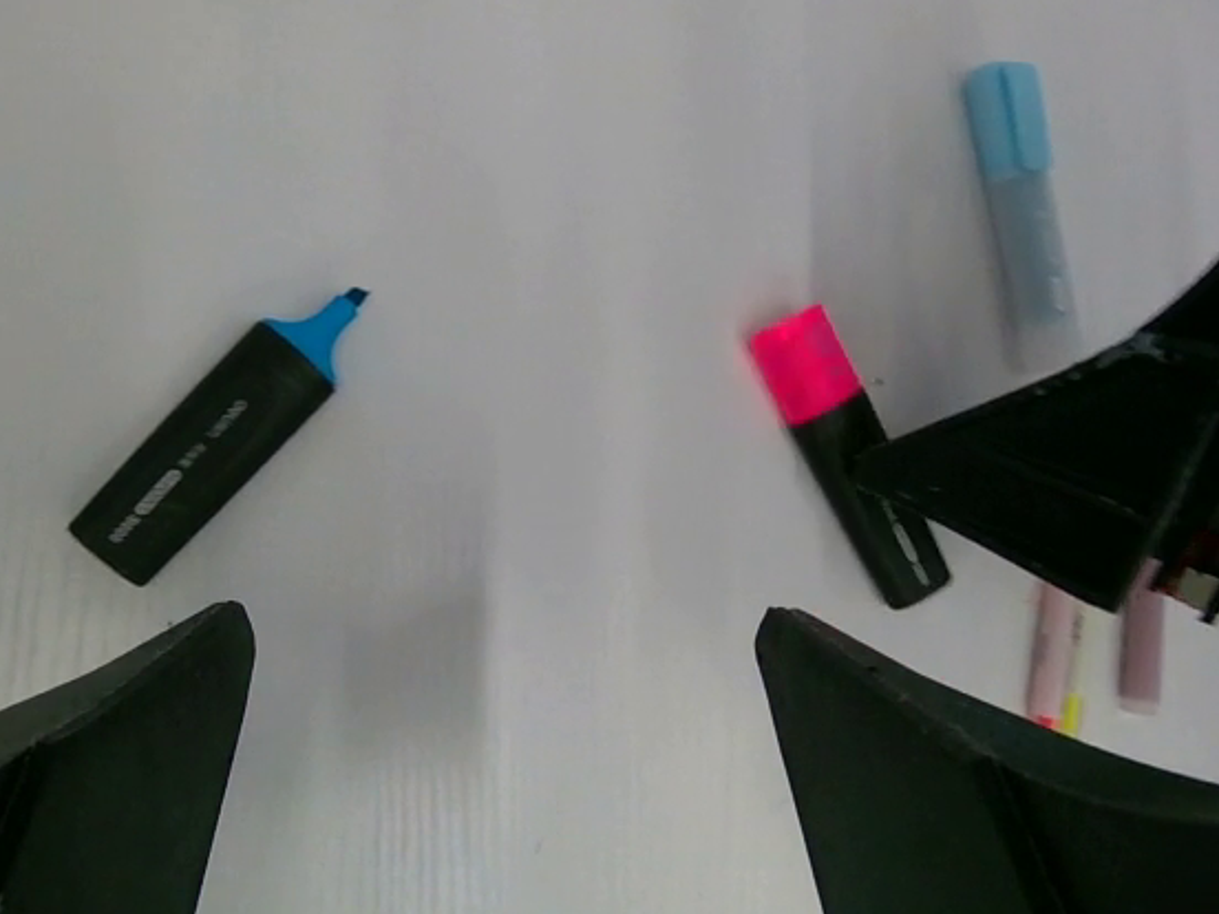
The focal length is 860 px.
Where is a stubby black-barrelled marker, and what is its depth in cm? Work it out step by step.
Position in the image: (272, 378)
Endpoints: (100, 558), (360, 290)
Span in pixels = √((360 − 100)² + (558 − 290)²) = 373 px
True span ≈ 9.8 cm
Distance = focal length × true span / span in pixels = 860 × 9.8 / 373 = 22.6 cm
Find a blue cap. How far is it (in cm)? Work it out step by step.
Position in the image: (999, 91)
Endpoints: (996, 62), (1019, 175)
Span in pixels = √((1019 − 996)² + (175 − 62)²) = 115 px
True span ≈ 4.3 cm
Distance = focal length × true span / span in pixels = 860 × 4.3 / 115 = 32.2 cm
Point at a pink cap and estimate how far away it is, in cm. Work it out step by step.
Position in the image: (802, 363)
Endpoints: (781, 320), (827, 411)
Span in pixels = √((827 − 781)² + (411 − 320)²) = 102 px
True span ≈ 3.2 cm
Distance = focal length × true span / span in pixels = 860 × 3.2 / 102 = 27.0 cm
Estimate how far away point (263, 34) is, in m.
0.246
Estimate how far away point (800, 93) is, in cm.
30.2
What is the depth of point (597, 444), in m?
0.267
